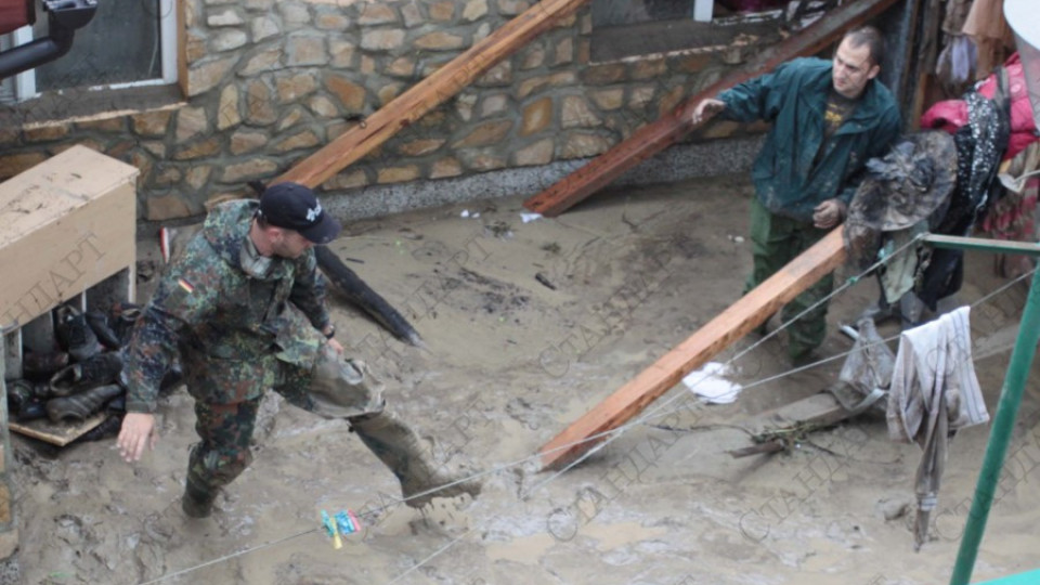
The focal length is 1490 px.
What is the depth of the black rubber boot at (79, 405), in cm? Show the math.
Endpoints: (46, 413), (122, 392)
True size ≈ 34.9 cm
Apparent size = √((122 - 46)² + (413 - 392)²) = 79 px
Distance from the camera = focal length × true size / apparent size = 1490 × 34.9 / 79 = 658.2 cm
